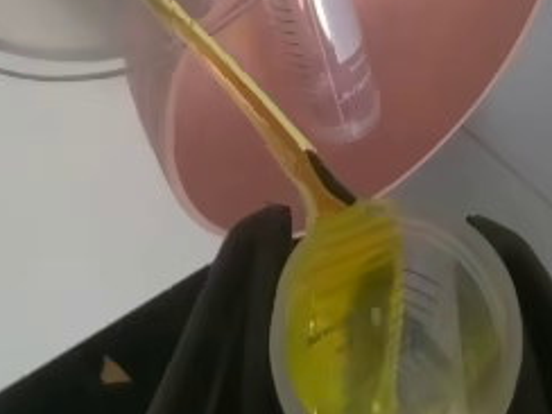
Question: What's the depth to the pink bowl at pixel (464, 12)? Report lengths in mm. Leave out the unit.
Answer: 275

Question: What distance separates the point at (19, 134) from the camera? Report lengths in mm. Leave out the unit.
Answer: 260

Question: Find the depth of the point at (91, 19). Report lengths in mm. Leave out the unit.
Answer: 246

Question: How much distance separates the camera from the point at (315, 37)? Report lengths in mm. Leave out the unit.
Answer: 250

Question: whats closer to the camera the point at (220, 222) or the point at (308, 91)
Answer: point at (220, 222)

